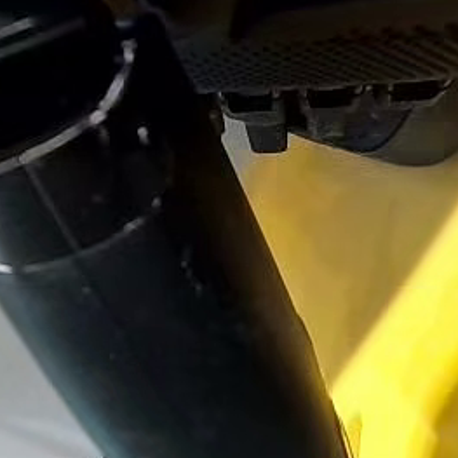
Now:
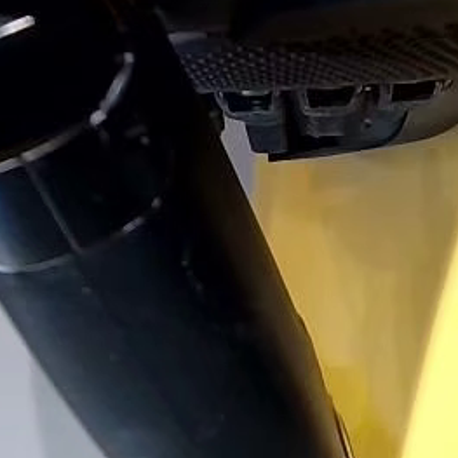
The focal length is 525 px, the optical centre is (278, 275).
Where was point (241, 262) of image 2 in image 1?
on the gripper
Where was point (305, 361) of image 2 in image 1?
on the gripper
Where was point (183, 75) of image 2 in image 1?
on the gripper
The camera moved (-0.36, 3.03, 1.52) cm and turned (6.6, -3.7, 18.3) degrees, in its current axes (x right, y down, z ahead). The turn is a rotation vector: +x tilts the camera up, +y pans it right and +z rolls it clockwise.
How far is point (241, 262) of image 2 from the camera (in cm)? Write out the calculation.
Same point in image 1: it moves with the camera, so can't triangulate
Depth ≈ 6.8 cm
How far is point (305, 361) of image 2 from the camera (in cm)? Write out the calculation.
Same point in image 1: it moves with the camera, so can't triangulate
Depth ≈ 8.0 cm
